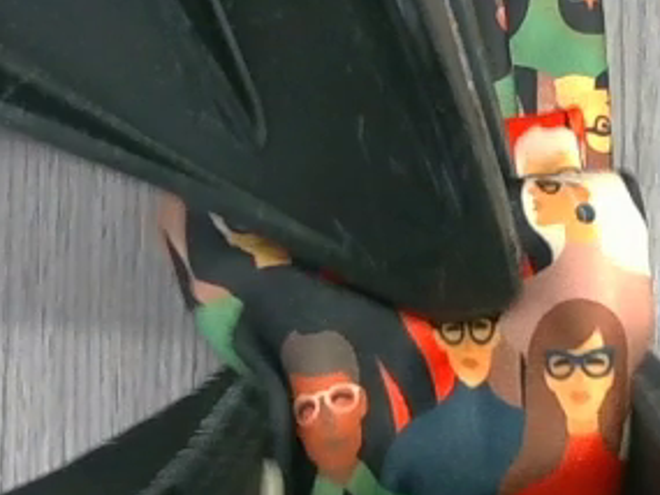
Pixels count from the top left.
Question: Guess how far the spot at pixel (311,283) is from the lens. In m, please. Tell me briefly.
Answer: Estimated at 0.116 meters.

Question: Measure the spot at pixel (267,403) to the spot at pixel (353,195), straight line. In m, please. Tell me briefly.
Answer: Best guess: 0.027 meters.

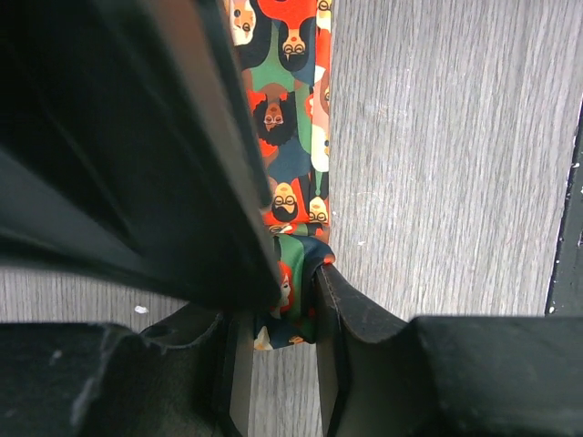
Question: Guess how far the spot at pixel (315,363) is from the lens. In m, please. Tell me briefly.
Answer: Estimated at 0.166 meters.

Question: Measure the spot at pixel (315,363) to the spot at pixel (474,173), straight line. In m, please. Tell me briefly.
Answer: Best guess: 0.113 meters.

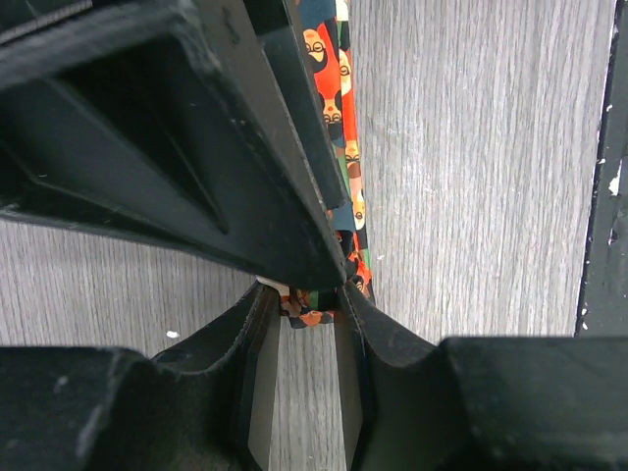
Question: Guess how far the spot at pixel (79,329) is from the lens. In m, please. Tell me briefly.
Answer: Estimated at 0.180 meters.

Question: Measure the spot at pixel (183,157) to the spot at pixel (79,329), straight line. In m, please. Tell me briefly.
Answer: Best guess: 0.156 meters.

